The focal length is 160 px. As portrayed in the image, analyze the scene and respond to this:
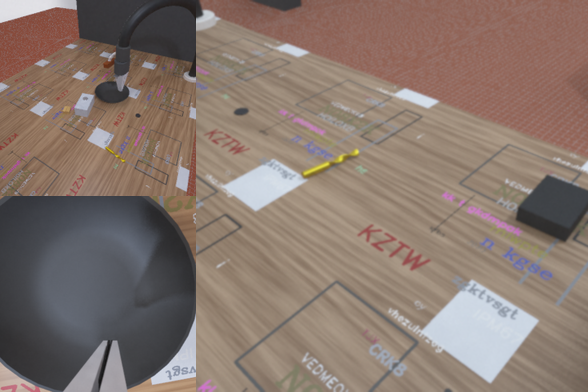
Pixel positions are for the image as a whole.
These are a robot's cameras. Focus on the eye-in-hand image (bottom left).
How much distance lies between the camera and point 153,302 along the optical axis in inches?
5.64

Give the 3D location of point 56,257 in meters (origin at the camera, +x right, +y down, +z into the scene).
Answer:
(-0.036, -0.033, 0.150)

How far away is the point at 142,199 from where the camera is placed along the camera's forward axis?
0.333 ft

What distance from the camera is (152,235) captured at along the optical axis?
0.387 ft

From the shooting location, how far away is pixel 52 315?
0.17 meters

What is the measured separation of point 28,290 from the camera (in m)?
0.16

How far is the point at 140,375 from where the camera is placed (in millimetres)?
142

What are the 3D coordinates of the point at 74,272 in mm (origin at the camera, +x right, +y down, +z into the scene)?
(-20, -20, 151)

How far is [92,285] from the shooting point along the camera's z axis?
152 mm

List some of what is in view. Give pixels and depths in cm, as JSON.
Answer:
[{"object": "bowl", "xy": [79, 279], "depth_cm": 15.2}]

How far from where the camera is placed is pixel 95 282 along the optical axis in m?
0.15
